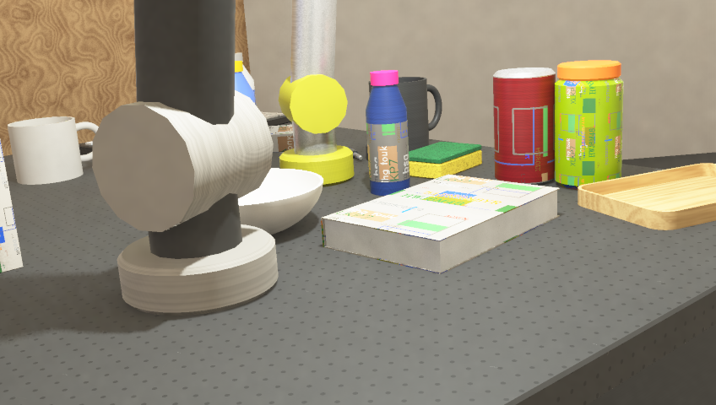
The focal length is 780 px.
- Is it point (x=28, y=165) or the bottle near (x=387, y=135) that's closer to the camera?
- the bottle near (x=387, y=135)
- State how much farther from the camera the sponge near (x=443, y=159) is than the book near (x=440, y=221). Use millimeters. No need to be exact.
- 258 mm
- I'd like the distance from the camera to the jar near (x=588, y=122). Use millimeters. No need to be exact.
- 787 mm
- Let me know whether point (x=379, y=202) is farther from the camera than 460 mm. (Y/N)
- Y
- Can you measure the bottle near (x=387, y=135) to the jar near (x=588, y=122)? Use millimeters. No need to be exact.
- 205 mm
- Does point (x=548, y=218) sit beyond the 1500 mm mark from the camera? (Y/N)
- N
